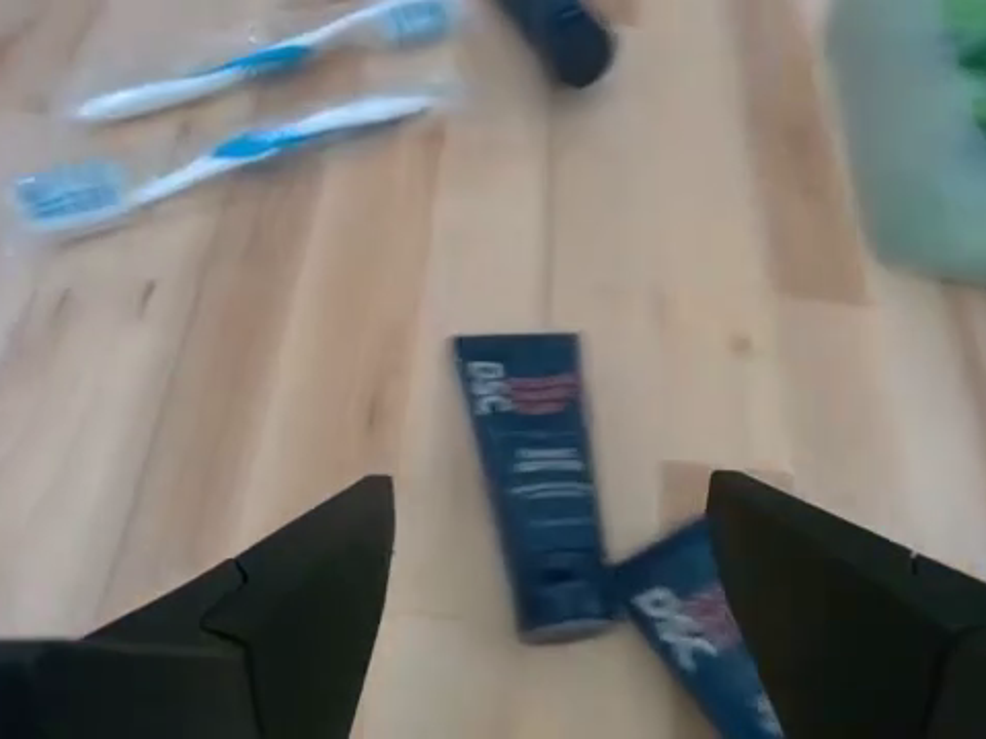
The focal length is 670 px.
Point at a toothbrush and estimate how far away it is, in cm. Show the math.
Pixel: (72, 198)
Opposite edges: (20, 213), (423, 112)
Span in pixels = sqrt((423 - 20)^2 + (213 - 112)^2) = 415 px
Real span ≈ 15.4 cm
Distance = focal length * real span / span in pixels = 670 * 15.4 / 415 = 24.9 cm
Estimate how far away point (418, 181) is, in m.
0.27
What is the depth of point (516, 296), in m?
0.25
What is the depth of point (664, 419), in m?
0.23
